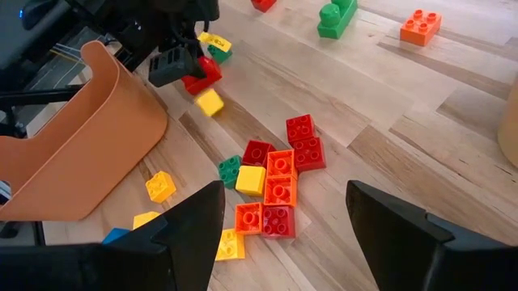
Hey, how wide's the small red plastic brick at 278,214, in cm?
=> I'd put it at 3.3 cm.
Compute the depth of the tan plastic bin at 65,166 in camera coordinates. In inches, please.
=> It's 13.6 in away.
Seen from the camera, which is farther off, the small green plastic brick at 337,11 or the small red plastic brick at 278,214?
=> The farther one is the small green plastic brick.
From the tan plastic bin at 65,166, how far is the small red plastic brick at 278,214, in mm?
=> Roughly 289 mm.
